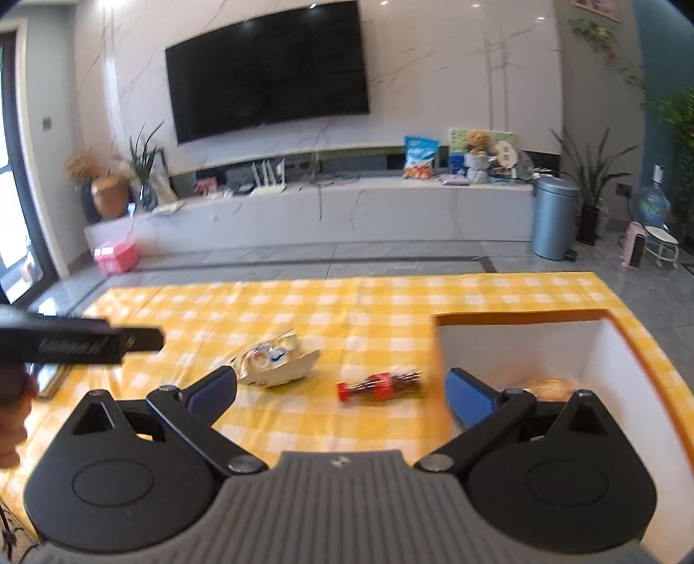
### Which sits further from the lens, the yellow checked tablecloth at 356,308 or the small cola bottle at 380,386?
The yellow checked tablecloth.

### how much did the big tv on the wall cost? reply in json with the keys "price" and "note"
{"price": null, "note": "can't tell the tv's price from a photo"}

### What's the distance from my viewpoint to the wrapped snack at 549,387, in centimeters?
24.9 centimeters.

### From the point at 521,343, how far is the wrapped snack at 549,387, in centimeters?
6.0 centimeters.

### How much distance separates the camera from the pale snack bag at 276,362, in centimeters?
35.9 centimeters.

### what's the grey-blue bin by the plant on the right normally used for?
it's normally used for holding trash.

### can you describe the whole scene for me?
it's a living room seen over a black gripper, with a checked tablecloth in front holding a small bottle, a pale packet and an open box. behind that there's a tv on a marble-look wall, above a long white ledge with various items on it. there are some plants around the room and a grey tiled floor.

